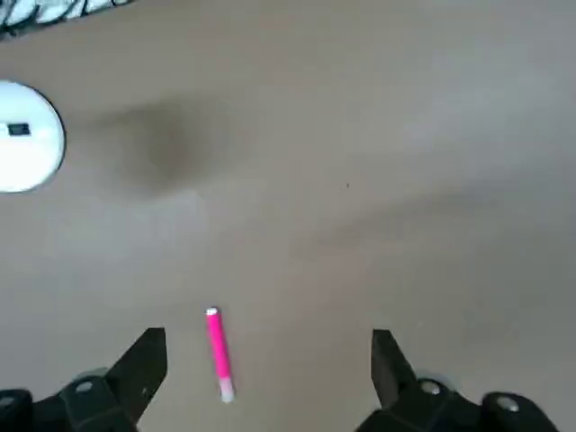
(1) In the direction the fingers point, how far is the pink marker ahead of the jaws? Round it.
Solution: The approach depth from the fingertips to the pink marker is about 30 cm.
(2) The pink marker — how much sideways and how much up or down to line up? Round it.
Solution: Centering the claw on the pink marker means moving it 10 cm to the left and 17 cm down.
